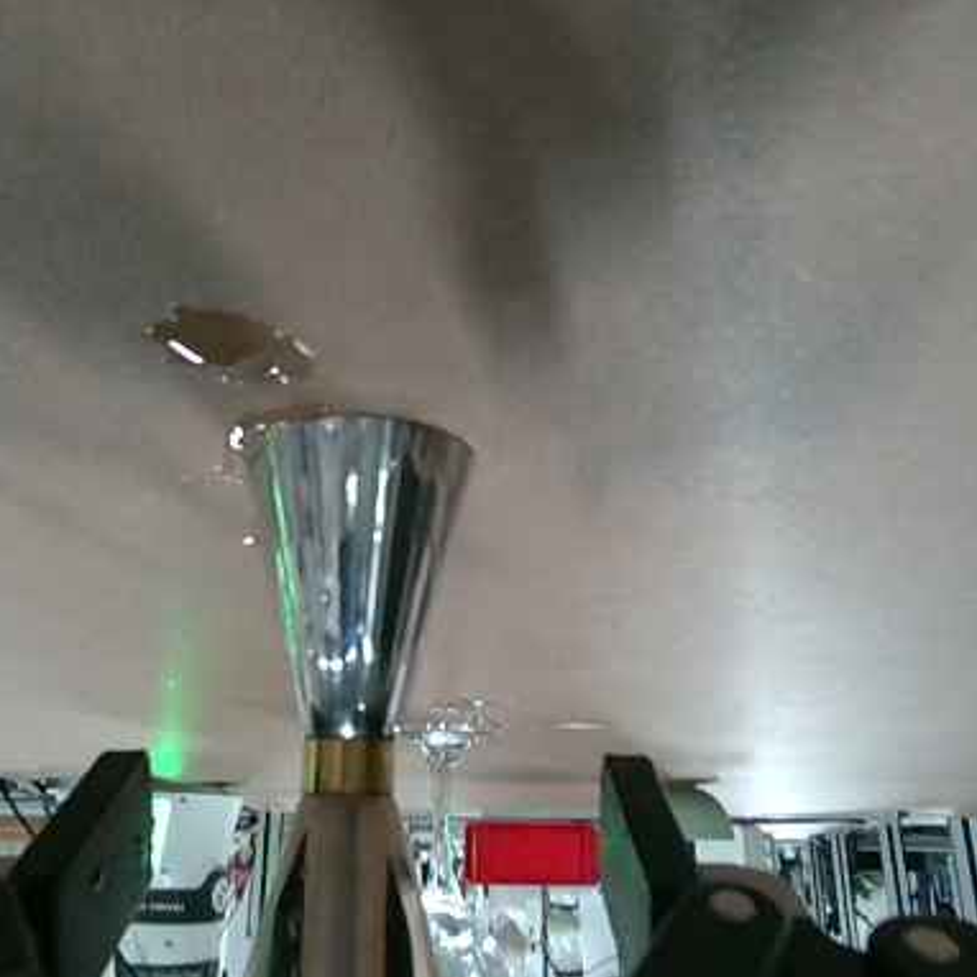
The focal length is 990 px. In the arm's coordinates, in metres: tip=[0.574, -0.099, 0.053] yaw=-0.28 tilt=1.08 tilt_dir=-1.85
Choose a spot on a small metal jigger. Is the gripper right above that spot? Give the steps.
Small metal jigger: at (356, 489)
Going straight down, the gripper lands at: (374, 732)
Offset right in the image ≈ -0.002 m
Offset up in the image ≈ 0.024 m
Image right, in the arm's axes = (cos(yaw), sin(yaw)) = (cos(-0.28), sin(-0.28)) = (0.961, -0.276)
Image up, in the arm's axes = (-sin(yaw), cos(yaw)) = (0.276, 0.961)
Move = offset right × image right + offset up × image up = -0.002 × (0.961, -0.276) + 0.024 × (0.276, 0.961) = (0.005, 0.024) m
New position = tip + move = (0.574, -0.099) + (0.005, 0.024) = (0.579, -0.075) m
Distance to move = √(0.005² + 0.024²) = 0.025 m
Lined up (within 0.02 m)? 0.025 ≥ 0.02, so no
